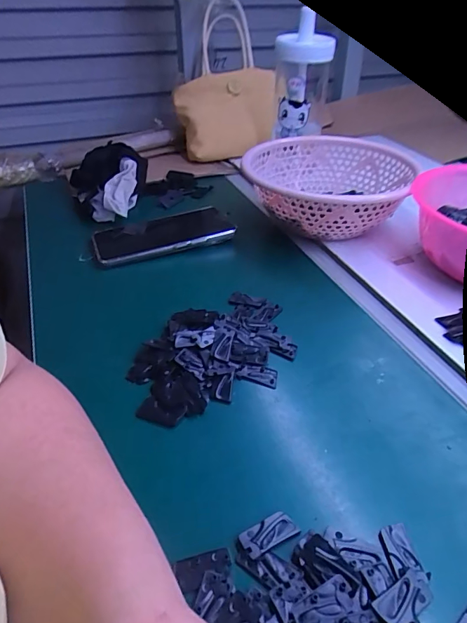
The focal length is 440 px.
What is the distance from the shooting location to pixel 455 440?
307 mm

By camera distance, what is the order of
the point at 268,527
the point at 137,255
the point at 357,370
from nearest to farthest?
the point at 268,527, the point at 357,370, the point at 137,255

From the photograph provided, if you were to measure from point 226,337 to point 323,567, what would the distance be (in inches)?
7.41

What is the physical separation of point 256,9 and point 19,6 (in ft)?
1.346

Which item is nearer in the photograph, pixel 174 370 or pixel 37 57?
pixel 174 370

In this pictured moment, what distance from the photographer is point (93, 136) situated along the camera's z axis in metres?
0.903

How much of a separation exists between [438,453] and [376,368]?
0.267 feet

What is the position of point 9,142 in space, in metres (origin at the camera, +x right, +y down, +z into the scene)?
(-0.446, -0.336, 0.873)

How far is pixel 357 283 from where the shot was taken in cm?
45.0

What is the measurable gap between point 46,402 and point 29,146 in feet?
2.614

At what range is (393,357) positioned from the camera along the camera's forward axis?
1.217 ft

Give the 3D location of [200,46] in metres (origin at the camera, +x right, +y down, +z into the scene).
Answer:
(-0.056, -0.452, 0.748)

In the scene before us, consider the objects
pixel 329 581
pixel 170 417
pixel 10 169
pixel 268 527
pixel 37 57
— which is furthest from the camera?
pixel 37 57

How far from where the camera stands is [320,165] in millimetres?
586

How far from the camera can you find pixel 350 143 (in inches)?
22.26

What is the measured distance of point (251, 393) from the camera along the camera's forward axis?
1.130 ft

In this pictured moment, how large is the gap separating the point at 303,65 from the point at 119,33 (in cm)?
42.8

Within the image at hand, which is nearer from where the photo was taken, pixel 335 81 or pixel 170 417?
pixel 170 417

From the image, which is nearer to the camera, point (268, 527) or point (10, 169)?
point (268, 527)

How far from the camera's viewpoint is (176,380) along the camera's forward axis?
34.9 centimetres

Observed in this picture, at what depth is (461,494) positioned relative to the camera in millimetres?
277

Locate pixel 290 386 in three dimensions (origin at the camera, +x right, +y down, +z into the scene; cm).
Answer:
(4.6, 6.0, 35.0)

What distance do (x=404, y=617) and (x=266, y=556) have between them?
75mm
